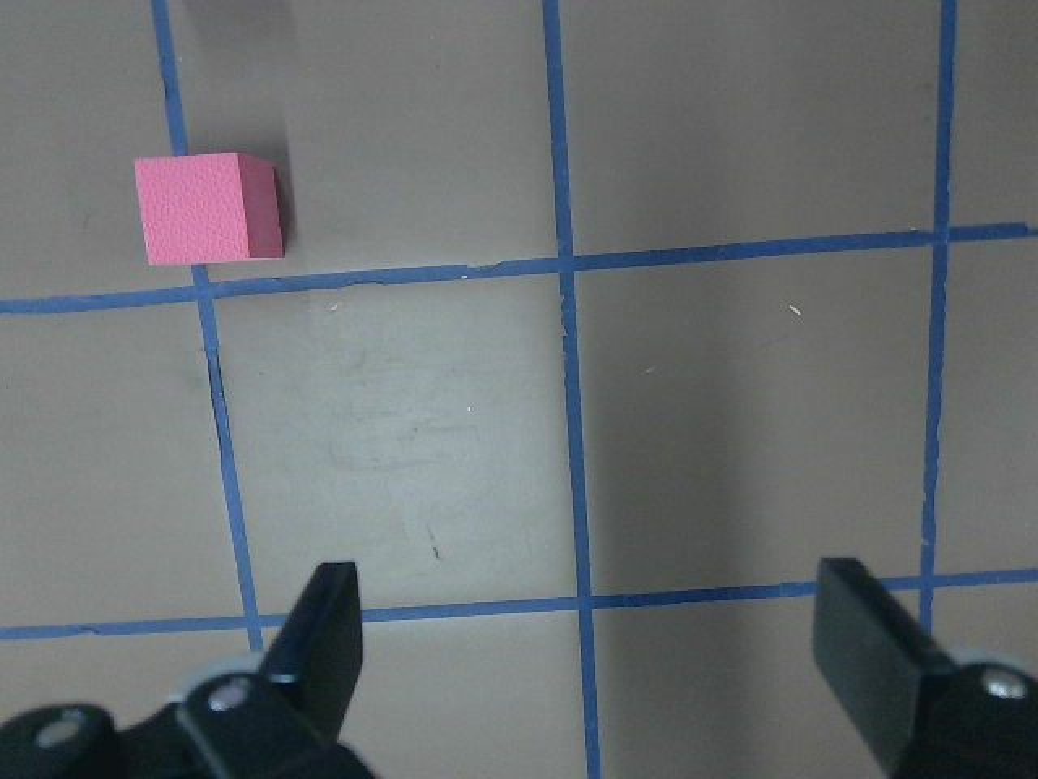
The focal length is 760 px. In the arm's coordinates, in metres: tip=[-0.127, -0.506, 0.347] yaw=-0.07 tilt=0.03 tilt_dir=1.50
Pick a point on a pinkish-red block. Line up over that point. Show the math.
Pinkish-red block: pixel (206, 203)
Going straight down, the gripper lands at: (562, 350)
Error right in the picture: about -0.201 m
Error up in the picture: about 0.096 m
Picture right, in the arm's axes = (cos(yaw), sin(yaw)) = (cos(-0.07), sin(-0.07)) = (0.998, -0.070)
Picture up, in the arm's axes = (-sin(yaw), cos(yaw)) = (0.070, 0.998)
Move = error right * picture right + error up * picture up = -0.201 * (0.998, -0.070) + 0.096 * (0.070, 0.998) = (-0.194, 0.110) m
Target = tip + move = (-0.127, -0.506) + (-0.194, 0.110) = (-0.321, -0.396) m
Distance to move = sqrt((-0.194)^2 + 0.110^2) = 0.223 m
Already lined up (within 0.02 m)? 0.223 >= 0.02, so no
